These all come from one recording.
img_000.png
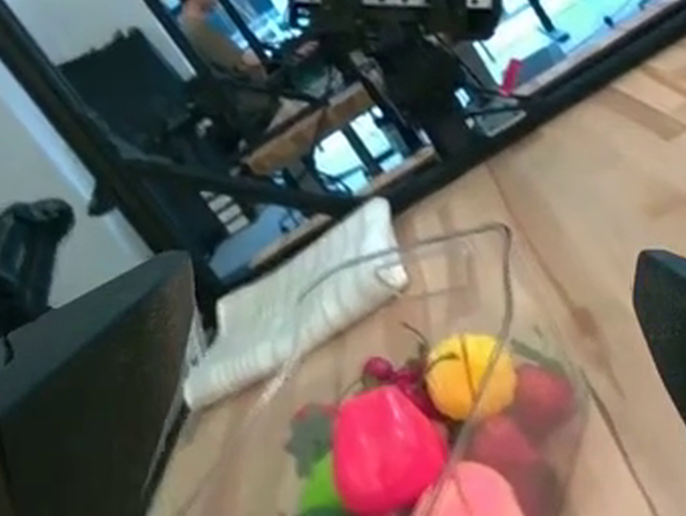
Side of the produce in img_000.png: right.
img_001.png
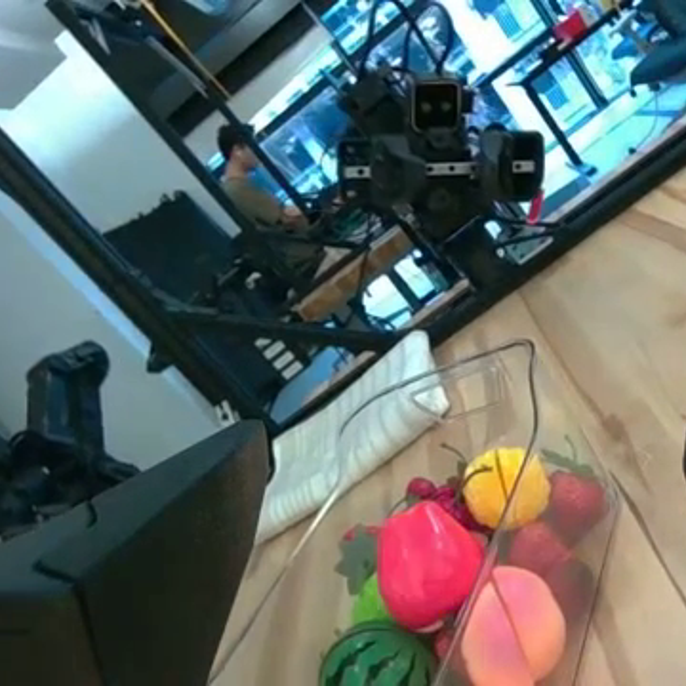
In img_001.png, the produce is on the right.
